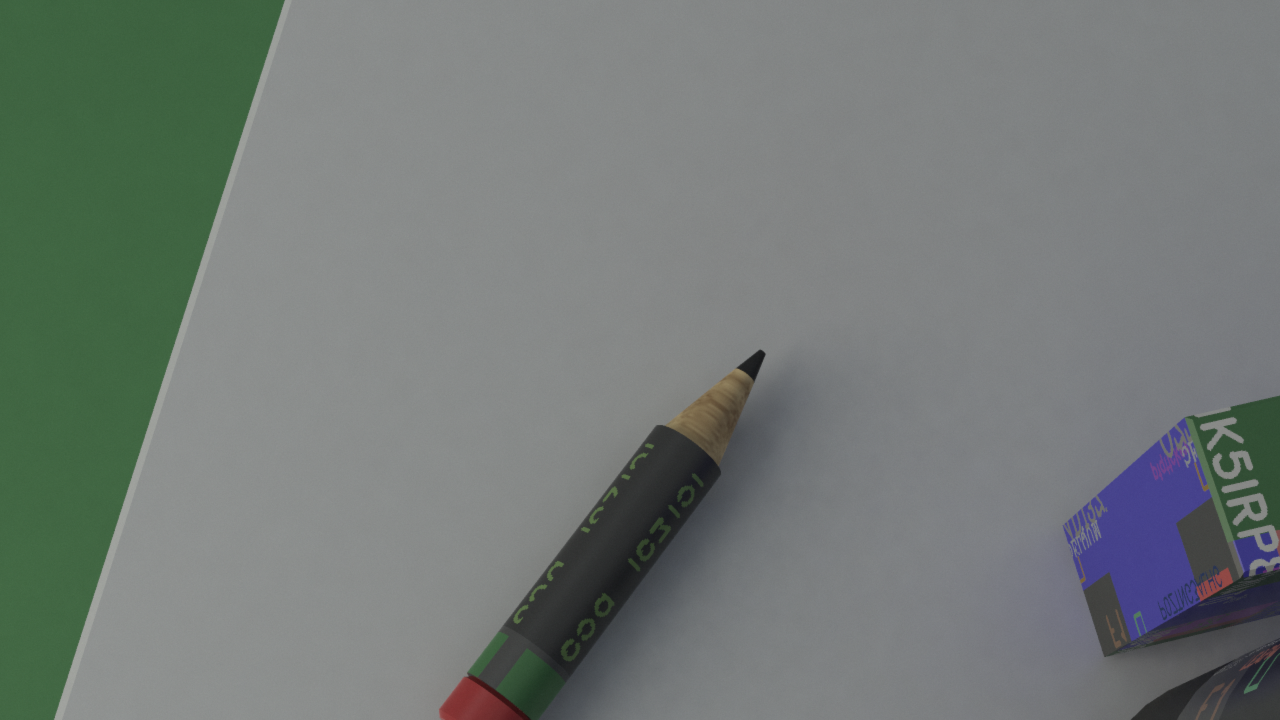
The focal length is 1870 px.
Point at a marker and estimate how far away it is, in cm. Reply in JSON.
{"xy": [603, 560], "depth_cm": 34.4}
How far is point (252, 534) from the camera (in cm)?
35.9
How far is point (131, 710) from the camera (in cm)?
34.7
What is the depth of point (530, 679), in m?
0.337
